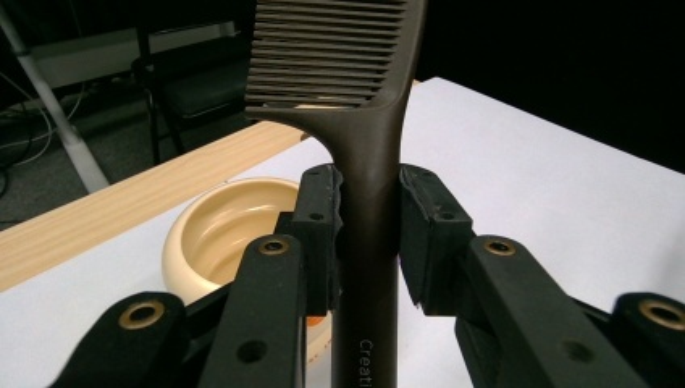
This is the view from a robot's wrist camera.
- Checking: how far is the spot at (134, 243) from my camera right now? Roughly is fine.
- Roughly 30 cm.
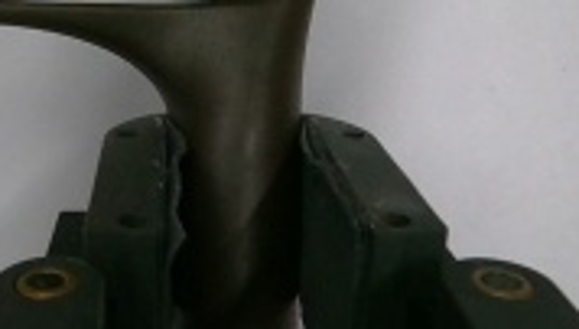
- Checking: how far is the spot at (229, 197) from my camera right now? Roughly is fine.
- Roughly 10 cm.
